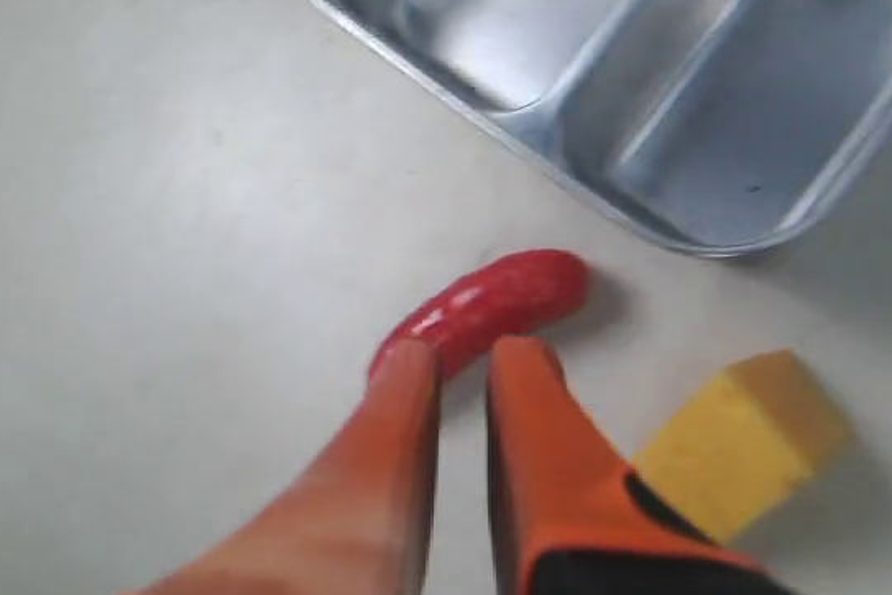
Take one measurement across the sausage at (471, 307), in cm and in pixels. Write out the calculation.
Physical size ~ 2.5 cm
Edges: (456, 280), (490, 342)
Size in pixels = sqrt((490 - 456)**2 + (342 - 280)**2) = 71 px
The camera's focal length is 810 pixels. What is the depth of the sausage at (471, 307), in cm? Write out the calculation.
Distance = focal length * physical size / size in pixels = 810 * 2.5 / 71 = 28.5 cm
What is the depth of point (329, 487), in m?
0.077
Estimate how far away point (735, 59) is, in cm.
29.9
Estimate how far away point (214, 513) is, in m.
0.327
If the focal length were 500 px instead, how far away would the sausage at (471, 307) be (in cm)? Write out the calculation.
Distance = focal length * physical size / size in pixels = 500 * 2.5 / 71 = 17.6 cm
